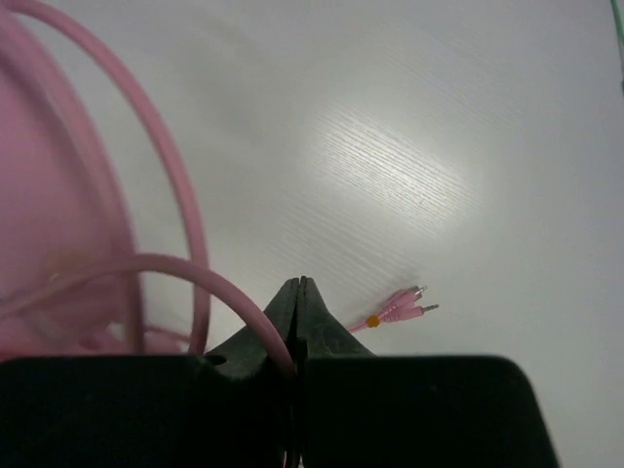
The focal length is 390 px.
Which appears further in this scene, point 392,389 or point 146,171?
point 146,171

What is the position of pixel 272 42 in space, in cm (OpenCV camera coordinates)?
(-3.7, -17.4, 34.4)

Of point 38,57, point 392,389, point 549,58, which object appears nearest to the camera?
point 392,389

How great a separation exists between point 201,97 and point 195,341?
0.215 metres

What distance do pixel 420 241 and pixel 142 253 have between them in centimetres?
25.2

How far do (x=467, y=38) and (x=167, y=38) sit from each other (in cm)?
27.7

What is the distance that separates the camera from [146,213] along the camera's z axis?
335 mm

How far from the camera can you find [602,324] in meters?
0.389

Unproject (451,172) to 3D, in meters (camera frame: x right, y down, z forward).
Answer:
(0.131, -0.062, 0.366)

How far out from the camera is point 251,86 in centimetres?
34.3

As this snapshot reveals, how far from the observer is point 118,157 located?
0.331m

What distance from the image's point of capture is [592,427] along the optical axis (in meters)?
0.392

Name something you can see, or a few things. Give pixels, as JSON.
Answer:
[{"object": "thin pink cable", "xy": [210, 279]}]

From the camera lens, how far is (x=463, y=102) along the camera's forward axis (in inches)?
14.40

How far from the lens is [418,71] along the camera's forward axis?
360 millimetres

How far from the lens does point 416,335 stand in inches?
14.43

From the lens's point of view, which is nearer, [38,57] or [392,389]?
[392,389]

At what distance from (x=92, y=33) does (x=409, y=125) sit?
289 mm
